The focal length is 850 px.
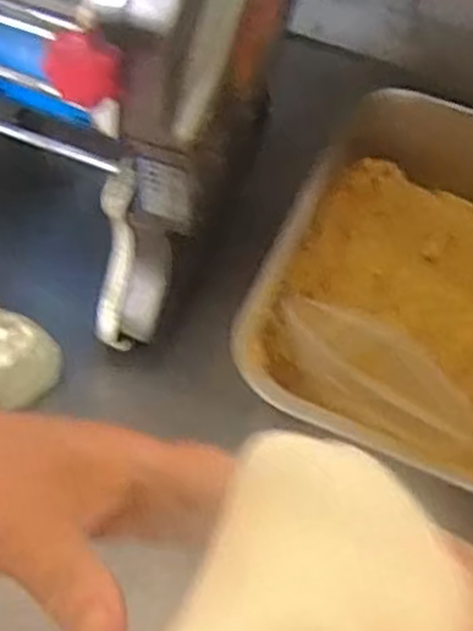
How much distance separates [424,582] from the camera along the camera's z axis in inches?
6.71

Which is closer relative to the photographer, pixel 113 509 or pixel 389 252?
pixel 113 509

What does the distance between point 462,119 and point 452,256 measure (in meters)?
0.120

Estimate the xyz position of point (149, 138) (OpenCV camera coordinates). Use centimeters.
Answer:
(-5.0, -10.2, 47.8)

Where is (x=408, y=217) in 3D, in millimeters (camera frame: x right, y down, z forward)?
(140, -81, 697)

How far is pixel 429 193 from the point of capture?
739 millimetres

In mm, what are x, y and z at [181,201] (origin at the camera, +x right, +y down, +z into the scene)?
(-34, -71, 522)

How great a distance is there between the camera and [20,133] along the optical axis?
2.152 ft

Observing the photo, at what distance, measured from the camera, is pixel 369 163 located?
0.724m

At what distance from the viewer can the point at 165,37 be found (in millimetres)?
437

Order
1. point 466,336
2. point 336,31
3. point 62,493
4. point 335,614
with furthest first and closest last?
point 336,31, point 466,336, point 62,493, point 335,614

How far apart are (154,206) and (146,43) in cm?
12.3

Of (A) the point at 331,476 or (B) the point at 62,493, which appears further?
(B) the point at 62,493

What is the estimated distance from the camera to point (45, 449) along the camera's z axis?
29.5 centimetres

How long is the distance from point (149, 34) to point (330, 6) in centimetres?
62.5

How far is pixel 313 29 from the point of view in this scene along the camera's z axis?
101.7 centimetres

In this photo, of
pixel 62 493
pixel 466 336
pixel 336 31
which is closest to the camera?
pixel 62 493

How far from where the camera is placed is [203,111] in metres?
0.476

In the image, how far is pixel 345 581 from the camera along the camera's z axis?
0.563 ft

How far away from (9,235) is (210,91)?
0.342 metres

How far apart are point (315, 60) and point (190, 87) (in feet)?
1.786

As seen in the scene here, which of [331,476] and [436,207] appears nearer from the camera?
[331,476]

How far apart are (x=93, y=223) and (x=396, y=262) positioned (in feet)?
0.926
